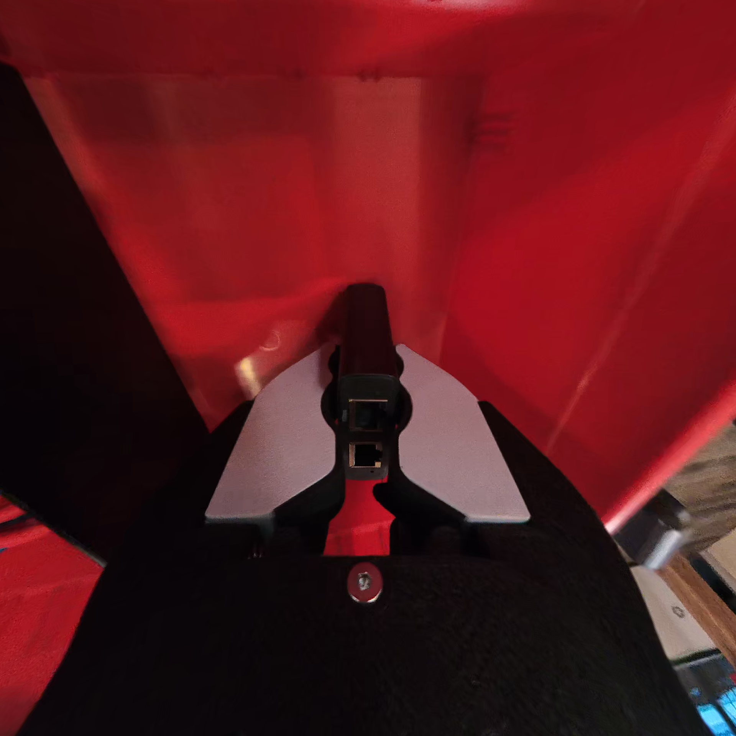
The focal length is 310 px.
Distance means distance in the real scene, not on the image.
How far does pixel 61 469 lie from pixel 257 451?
48mm

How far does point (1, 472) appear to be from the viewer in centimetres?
6.3

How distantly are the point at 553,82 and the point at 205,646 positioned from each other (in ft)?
0.439

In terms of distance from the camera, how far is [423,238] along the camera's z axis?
12.8cm

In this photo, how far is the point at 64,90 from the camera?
8.3 cm

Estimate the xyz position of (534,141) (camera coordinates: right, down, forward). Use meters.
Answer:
(0.046, -0.062, 0.085)

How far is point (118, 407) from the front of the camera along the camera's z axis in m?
0.099

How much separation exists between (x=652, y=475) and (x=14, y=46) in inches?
6.88

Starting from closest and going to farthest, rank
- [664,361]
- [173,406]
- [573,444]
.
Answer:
1. [664,361]
2. [573,444]
3. [173,406]

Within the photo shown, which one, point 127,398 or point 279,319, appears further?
point 279,319

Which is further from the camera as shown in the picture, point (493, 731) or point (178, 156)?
point (178, 156)

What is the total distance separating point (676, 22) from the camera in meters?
0.052

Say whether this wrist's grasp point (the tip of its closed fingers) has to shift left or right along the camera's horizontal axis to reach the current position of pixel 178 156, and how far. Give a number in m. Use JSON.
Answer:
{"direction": "left", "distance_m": 0.059}

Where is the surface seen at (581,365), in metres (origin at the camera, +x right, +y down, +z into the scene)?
(0.058, -0.001, 0.084)

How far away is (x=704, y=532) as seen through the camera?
10.026 feet

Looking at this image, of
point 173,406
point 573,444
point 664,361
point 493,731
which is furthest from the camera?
point 173,406

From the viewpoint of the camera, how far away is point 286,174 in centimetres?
10.6

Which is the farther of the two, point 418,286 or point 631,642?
point 418,286

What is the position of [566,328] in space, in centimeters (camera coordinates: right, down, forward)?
(5.6, -1.1, 8.6)

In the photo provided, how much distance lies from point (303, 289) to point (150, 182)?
5.9 centimetres

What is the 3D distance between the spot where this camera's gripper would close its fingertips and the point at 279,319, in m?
0.042

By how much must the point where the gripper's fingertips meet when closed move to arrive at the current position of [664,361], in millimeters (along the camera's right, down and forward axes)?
(63, 7, -80)

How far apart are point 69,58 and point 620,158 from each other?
129 mm

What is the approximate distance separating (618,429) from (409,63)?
112 mm

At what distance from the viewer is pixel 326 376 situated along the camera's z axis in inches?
4.13

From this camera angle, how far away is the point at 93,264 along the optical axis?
0.097 meters

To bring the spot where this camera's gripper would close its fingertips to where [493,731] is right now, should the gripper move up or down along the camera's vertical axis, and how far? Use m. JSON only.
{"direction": "down", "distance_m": 0.051}
